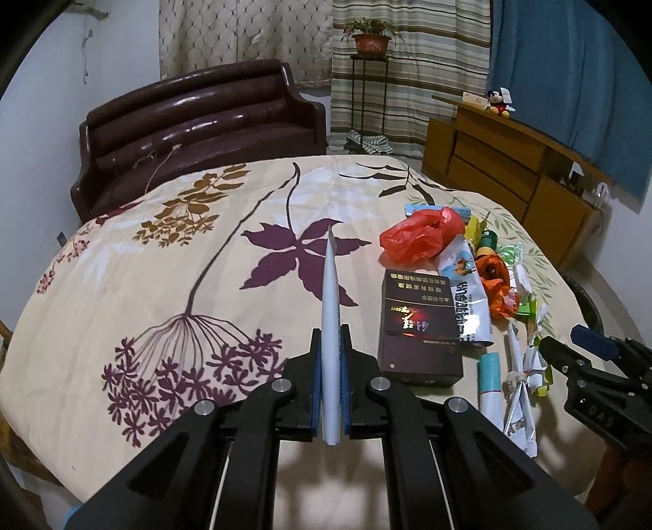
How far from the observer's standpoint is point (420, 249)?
21.7 centimetres

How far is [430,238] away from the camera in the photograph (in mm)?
214

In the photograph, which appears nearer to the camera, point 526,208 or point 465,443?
point 465,443

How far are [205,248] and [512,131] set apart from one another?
1.489 meters

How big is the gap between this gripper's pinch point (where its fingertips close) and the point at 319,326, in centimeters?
5.4

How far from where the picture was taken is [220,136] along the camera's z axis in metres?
1.576

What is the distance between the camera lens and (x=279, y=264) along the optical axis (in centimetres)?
22.9

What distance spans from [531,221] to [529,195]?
0.142 metres

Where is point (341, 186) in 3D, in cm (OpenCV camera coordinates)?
(1.8, -13.2, 36.3)

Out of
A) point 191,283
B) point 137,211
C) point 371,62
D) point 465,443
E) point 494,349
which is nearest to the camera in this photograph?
point 465,443

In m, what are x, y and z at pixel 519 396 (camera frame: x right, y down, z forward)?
(0.140, 0.090, 0.128)

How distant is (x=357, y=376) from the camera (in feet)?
0.278

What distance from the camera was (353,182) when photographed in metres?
0.382

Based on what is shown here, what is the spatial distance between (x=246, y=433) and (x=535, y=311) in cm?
24.6

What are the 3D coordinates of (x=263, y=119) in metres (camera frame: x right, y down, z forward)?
(-0.549, -1.277, 1.734)

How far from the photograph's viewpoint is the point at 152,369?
5.74 inches

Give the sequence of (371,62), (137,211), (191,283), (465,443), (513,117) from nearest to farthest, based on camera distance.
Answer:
(465,443) < (191,283) < (137,211) < (513,117) < (371,62)

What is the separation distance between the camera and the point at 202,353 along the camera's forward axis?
0.160 m

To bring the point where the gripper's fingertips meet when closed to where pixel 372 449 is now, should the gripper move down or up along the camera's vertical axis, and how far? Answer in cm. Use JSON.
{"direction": "down", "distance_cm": 6.9}

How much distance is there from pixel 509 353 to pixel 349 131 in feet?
7.208

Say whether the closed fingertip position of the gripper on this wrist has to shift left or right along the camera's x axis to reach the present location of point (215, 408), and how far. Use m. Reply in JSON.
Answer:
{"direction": "left", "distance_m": 0.035}

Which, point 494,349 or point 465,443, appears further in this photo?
point 494,349

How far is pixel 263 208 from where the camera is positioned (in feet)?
0.986

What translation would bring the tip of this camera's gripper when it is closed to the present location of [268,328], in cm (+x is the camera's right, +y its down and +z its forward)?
(-4.6, 0.6, 5.0)

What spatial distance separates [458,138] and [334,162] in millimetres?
1413

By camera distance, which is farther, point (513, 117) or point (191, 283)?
point (513, 117)

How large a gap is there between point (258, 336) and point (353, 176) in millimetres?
325
